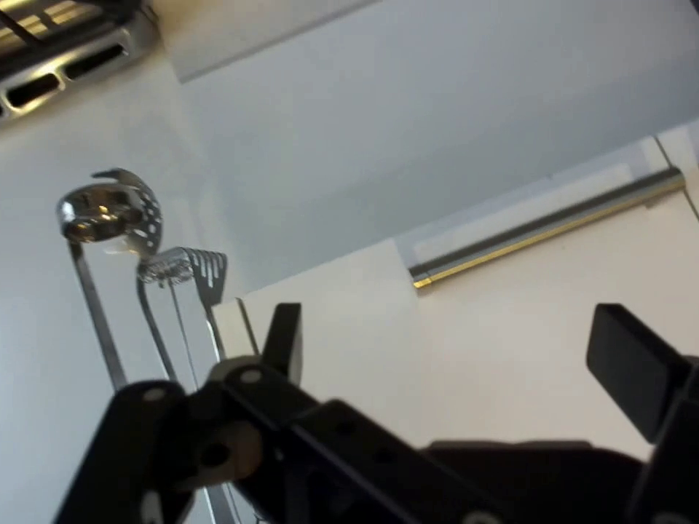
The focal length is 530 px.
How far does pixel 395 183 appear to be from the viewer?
2.486ft

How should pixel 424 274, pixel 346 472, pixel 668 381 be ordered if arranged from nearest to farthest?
pixel 346 472 → pixel 668 381 → pixel 424 274

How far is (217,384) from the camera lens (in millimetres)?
114

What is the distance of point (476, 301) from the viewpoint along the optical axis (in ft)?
1.185

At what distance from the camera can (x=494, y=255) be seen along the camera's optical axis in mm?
354

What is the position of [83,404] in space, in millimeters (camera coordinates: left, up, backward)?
(371, -199, -739)

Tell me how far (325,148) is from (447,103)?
18.7cm

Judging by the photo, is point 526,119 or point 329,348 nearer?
point 329,348

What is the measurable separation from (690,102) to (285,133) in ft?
1.870

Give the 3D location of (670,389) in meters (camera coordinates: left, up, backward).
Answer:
(-0.073, -0.029, -0.123)

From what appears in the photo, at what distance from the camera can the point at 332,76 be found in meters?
0.795

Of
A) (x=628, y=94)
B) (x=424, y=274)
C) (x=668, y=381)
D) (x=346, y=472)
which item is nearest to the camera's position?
(x=346, y=472)

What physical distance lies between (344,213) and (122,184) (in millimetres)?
397

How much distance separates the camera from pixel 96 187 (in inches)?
14.78

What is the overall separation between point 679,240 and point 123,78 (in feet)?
2.523

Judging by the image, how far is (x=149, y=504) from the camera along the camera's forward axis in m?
0.081

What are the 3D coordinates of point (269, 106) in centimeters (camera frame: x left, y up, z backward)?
(11.9, 23.1, -79.2)

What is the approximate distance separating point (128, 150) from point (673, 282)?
0.719 m

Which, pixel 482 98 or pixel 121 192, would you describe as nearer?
pixel 121 192

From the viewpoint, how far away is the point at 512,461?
0.092 metres

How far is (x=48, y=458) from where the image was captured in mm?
731

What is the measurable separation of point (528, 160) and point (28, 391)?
0.776 meters
